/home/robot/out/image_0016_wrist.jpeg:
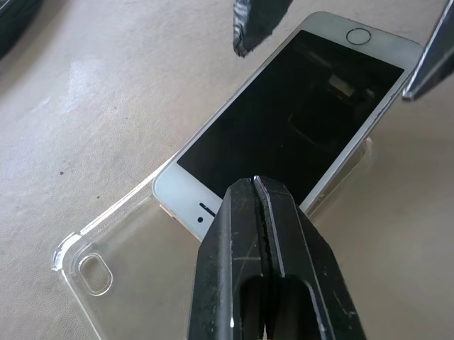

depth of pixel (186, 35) 17.5 cm
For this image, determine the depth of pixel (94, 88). 16.0 cm
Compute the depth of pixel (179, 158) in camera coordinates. 11.9 cm
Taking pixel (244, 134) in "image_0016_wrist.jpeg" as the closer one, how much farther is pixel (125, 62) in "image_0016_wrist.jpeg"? 5.0 cm
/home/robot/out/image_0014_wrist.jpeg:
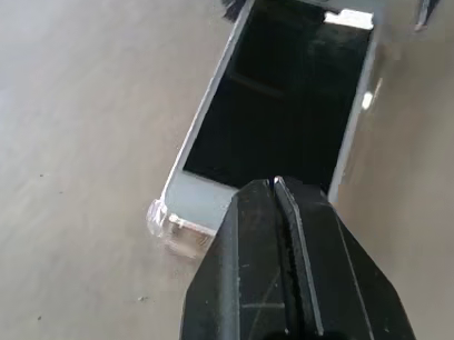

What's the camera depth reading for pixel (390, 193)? 16.3 cm
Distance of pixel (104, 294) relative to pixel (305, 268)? 10.9 cm
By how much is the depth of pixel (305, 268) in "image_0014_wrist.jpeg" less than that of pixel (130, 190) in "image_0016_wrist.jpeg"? 5.9 cm
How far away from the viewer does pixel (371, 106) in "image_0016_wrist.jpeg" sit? 11.1 cm
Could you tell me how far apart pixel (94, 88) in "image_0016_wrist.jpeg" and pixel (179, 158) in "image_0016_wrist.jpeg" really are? 8.1 cm
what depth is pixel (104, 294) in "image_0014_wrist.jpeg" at 15.4 cm
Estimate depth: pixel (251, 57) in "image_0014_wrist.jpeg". 16.6 cm
